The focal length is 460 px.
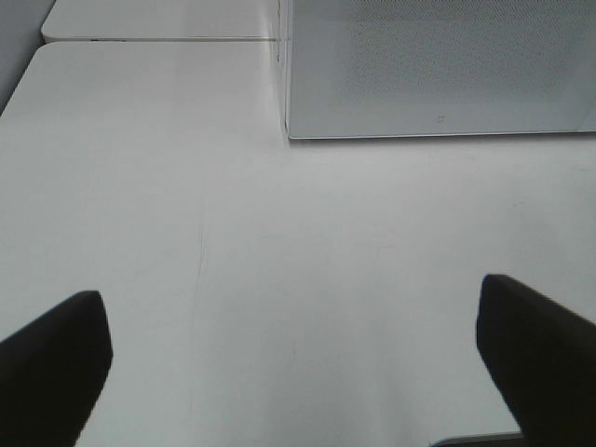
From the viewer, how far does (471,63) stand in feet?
1.536

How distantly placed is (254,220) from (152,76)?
297 millimetres

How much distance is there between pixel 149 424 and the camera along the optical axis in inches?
13.10

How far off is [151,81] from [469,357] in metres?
0.508

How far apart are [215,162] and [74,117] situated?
0.199 m

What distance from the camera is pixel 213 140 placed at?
543 mm

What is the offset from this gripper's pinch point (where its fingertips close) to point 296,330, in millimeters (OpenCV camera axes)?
(0, 74, 262)

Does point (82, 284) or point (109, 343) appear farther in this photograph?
point (82, 284)

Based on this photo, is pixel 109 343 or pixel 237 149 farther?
pixel 237 149

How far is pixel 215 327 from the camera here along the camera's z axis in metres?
0.384

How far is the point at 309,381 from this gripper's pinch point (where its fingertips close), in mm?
256

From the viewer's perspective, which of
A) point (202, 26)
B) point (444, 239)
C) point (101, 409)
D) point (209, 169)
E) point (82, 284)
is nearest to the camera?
point (101, 409)

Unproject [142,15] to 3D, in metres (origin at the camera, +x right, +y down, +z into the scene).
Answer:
(-0.248, -0.303, 0.746)

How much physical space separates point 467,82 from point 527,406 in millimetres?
438

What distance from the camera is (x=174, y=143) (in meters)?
0.539

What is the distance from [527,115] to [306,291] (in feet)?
1.076

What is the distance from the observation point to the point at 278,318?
389 mm

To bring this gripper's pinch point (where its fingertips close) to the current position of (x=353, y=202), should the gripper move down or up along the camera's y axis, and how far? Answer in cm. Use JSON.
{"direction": "up", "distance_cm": 3.3}

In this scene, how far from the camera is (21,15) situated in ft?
2.181

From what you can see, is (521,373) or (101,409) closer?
(521,373)

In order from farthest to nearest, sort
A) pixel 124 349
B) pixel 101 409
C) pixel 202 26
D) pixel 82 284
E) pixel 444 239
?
pixel 202 26, pixel 444 239, pixel 82 284, pixel 124 349, pixel 101 409

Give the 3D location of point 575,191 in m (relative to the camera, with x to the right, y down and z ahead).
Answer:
(0.295, -0.013, 0.489)

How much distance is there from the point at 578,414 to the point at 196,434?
0.985 ft

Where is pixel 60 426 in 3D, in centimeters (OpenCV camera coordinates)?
(-5.0, 4.7, 9.7)

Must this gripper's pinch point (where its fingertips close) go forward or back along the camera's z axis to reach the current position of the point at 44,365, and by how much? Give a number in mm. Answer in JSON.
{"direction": "back", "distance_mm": 28}

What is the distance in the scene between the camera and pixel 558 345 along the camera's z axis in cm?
8.9

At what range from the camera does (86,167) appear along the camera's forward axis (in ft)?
1.678
